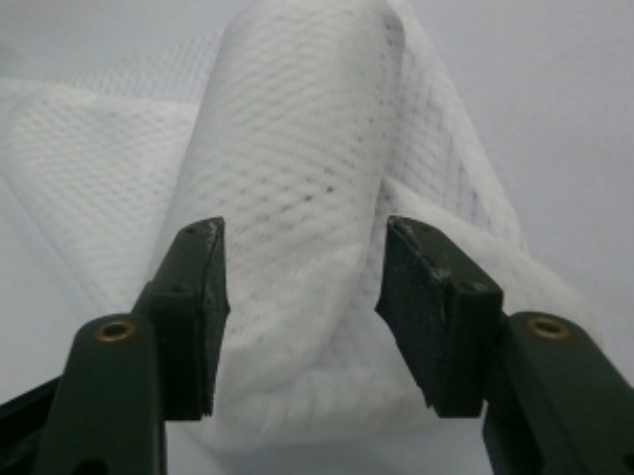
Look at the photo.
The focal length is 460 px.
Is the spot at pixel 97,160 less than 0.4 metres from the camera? yes
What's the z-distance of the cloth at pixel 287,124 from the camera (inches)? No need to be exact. 6 inches.
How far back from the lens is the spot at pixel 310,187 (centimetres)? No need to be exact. About 14 centimetres.
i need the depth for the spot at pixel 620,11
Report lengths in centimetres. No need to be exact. Somewhere near 23 centimetres.
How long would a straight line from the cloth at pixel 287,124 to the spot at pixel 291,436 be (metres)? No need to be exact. My estimate is 0.10 metres.
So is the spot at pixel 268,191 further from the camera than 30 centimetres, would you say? no
